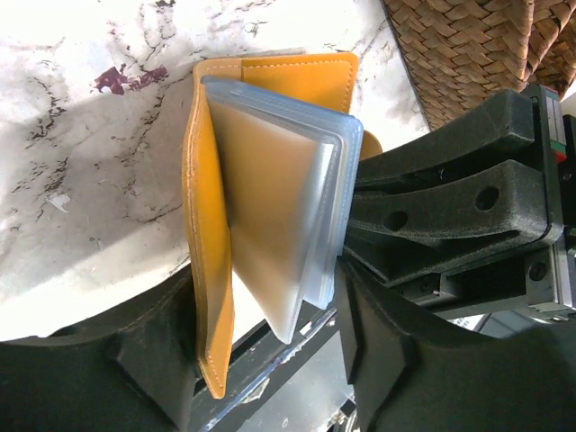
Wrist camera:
The distance between the lens and the card holder @ 271,180 is 129 millimeters.
Seen from the camera, the spot at 347,139 lies at a depth of 111 millimeters.
Relative to the camera, the spot at 250,67 is deeper than the spot at 45,17 by 48 millimeters.
The depth of the spot at 401,112 is 280 millimeters.
